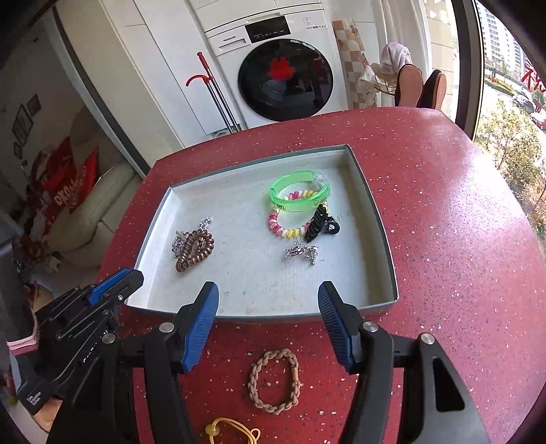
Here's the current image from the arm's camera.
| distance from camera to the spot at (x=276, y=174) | 11.7 inches. |
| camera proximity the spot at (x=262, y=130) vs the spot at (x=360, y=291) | The spot at (x=360, y=291). |
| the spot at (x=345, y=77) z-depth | 34.1 inches. |
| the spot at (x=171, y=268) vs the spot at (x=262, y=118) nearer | The spot at (x=171, y=268). |
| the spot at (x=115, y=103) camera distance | 25.8 inches. |
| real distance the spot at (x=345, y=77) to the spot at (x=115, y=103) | 47.3 inches. |
